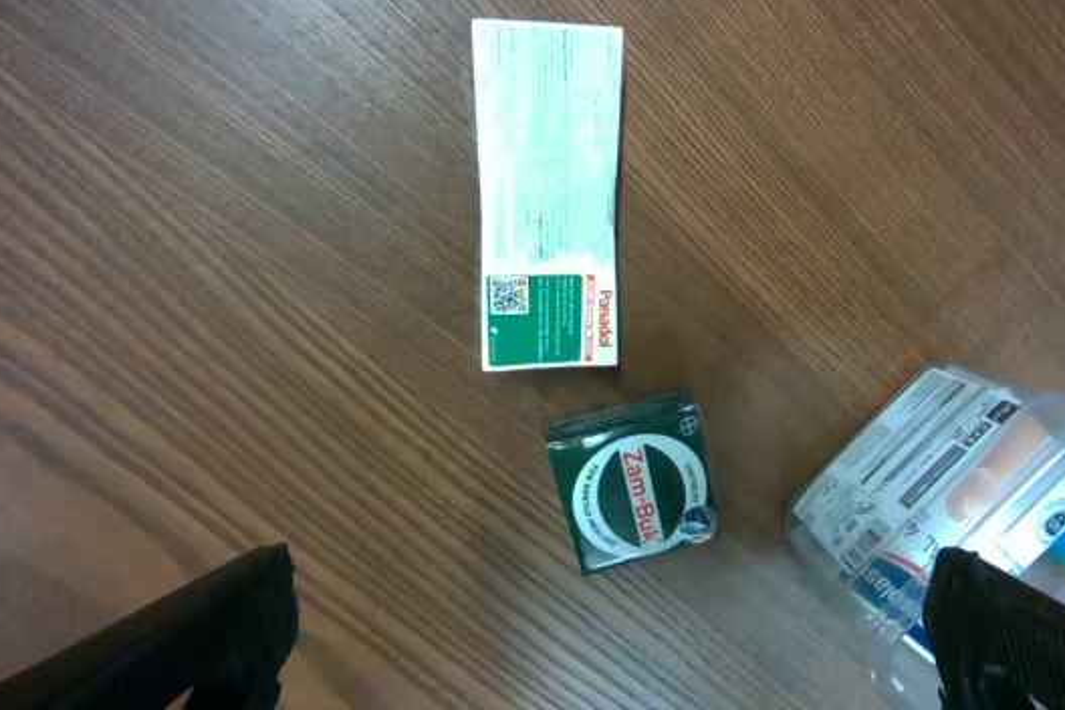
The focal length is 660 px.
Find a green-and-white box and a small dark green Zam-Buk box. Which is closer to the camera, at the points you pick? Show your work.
Green-and-white box: at (547, 65), depth ≈ 21.9 cm
Small dark green Zam-Buk box: at (628, 456), depth ≈ 25.8 cm
Compare the depths: 21.9 < 25.8
Closer to the camera: green-and-white box
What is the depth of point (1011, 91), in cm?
28.1
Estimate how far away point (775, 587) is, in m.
0.317
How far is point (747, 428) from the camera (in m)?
0.295
